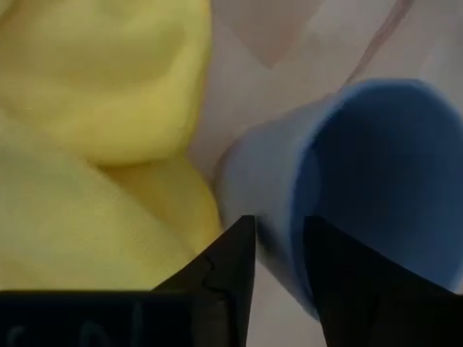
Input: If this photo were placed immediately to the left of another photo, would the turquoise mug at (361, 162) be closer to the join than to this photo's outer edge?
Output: yes
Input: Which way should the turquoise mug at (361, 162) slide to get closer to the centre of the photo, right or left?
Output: left
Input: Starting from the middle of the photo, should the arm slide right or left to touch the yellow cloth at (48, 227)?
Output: left
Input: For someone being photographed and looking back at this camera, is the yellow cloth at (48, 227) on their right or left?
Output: right
